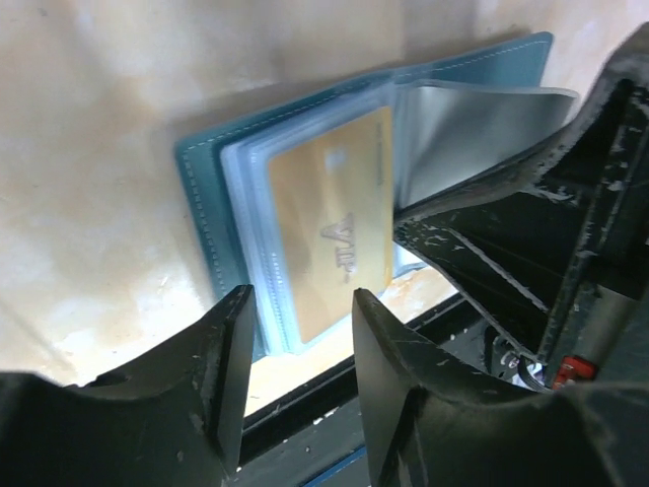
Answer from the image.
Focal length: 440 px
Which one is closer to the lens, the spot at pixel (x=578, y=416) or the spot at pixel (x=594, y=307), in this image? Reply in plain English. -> For the spot at pixel (x=578, y=416) versus the spot at pixel (x=594, y=307), closer to the camera is the spot at pixel (x=578, y=416).
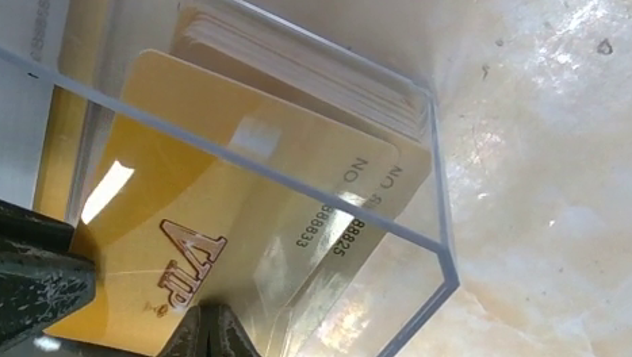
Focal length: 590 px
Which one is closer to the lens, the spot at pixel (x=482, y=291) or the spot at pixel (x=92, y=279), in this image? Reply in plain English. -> For the spot at pixel (x=482, y=291) versus the spot at pixel (x=92, y=279), closer to the camera is the spot at pixel (x=92, y=279).
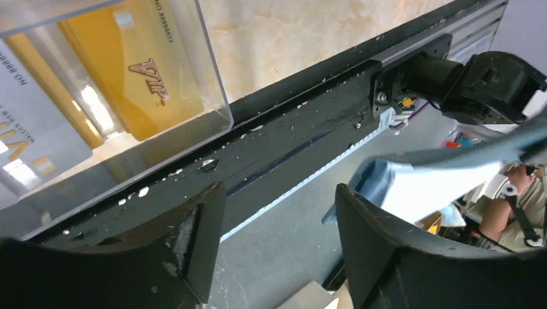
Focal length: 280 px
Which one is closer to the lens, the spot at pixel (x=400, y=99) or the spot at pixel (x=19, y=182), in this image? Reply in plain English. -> For the spot at pixel (x=400, y=99) versus the spot at pixel (x=19, y=182), closer to the camera is the spot at pixel (x=19, y=182).
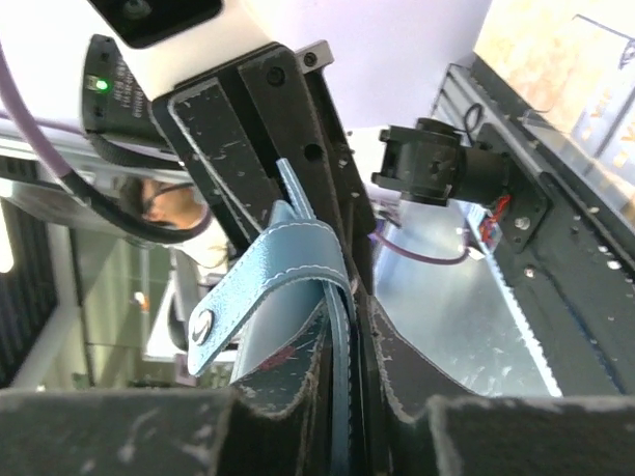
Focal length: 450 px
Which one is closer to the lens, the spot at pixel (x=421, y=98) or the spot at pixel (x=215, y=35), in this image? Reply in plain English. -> For the spot at pixel (x=421, y=98) versus the spot at pixel (x=215, y=35), closer to the camera is the spot at pixel (x=215, y=35).
